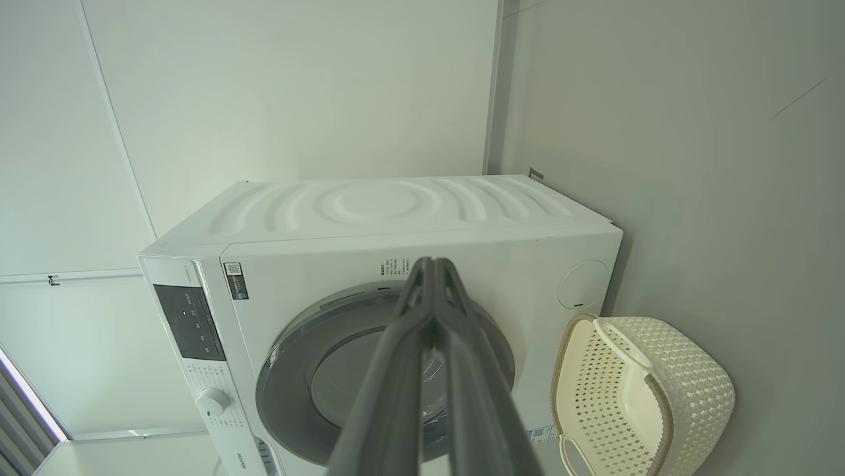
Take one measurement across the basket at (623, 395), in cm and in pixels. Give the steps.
Real size ≈ 29.2 cm
Opposite edges: (552, 395), (734, 395)
Size in the image = 734 - 552 = 182 px
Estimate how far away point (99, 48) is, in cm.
82.2
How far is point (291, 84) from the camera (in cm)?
92.5
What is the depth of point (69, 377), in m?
1.234
